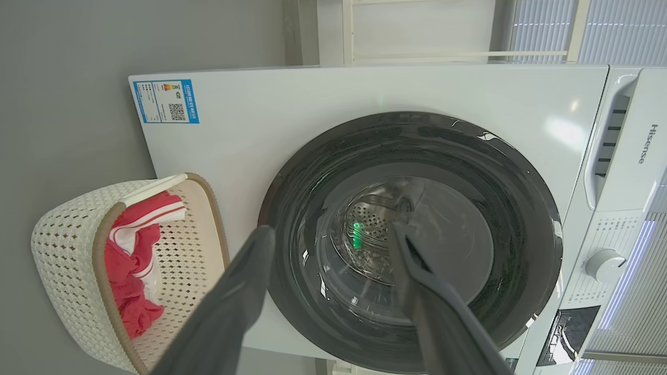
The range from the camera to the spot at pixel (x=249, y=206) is 53.5 centimeters.
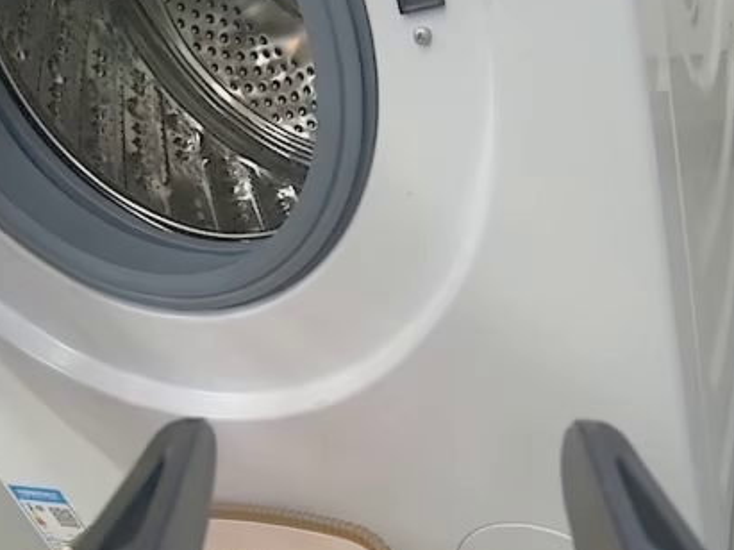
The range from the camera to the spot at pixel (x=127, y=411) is 60.5 centimeters.
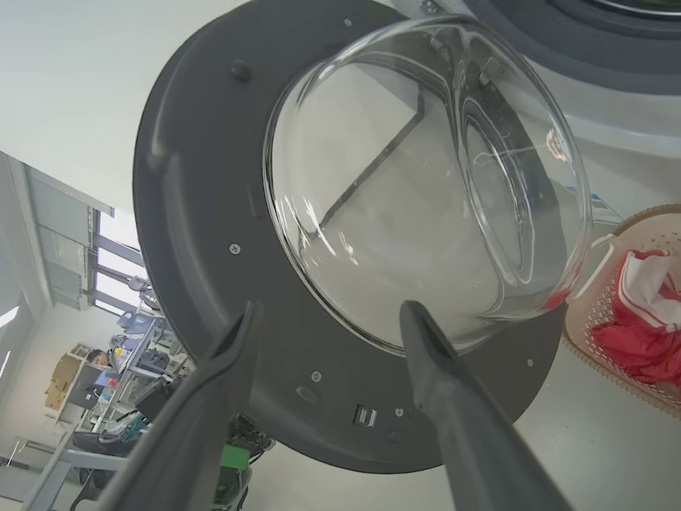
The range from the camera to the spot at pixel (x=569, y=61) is 34.8 centimeters.
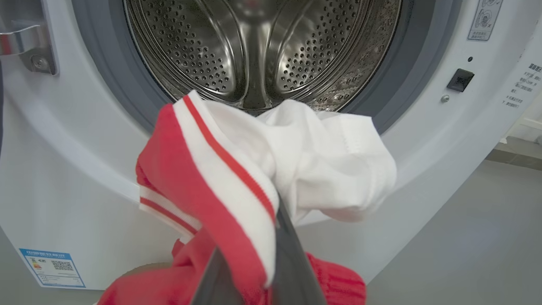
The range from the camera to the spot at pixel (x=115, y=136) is 25.0 centimeters.
